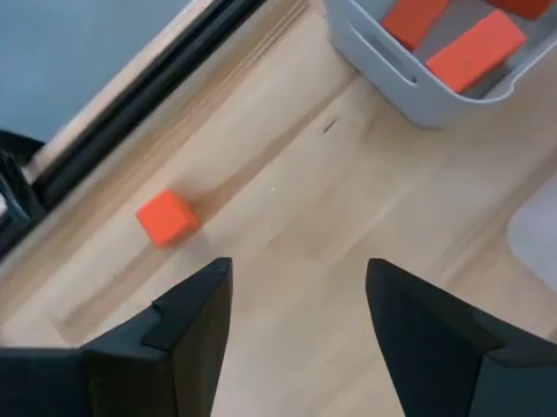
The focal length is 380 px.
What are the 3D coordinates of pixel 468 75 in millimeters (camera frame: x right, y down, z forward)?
(124, -87, 246)

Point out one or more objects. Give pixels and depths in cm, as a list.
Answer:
- orange cube (166, 217): 26.5 cm

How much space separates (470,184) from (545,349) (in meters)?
0.236

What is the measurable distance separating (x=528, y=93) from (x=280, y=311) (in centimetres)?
24.1

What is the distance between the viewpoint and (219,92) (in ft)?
0.970

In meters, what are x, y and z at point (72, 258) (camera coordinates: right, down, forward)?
(-0.165, 0.040, 0.295)

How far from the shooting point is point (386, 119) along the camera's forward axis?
0.282 meters

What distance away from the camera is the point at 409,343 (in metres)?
0.083

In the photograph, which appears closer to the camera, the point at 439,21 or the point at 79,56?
the point at 439,21

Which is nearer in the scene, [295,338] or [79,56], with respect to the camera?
[295,338]

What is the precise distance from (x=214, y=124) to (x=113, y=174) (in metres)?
0.091

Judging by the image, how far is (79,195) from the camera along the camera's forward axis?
11.77 inches

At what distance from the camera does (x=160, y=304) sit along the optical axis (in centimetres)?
7.5

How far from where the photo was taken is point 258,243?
0.931 ft

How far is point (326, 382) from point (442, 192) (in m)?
0.162

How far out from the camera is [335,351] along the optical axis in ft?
0.894

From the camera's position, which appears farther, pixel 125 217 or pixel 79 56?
pixel 79 56

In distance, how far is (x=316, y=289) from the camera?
277 mm
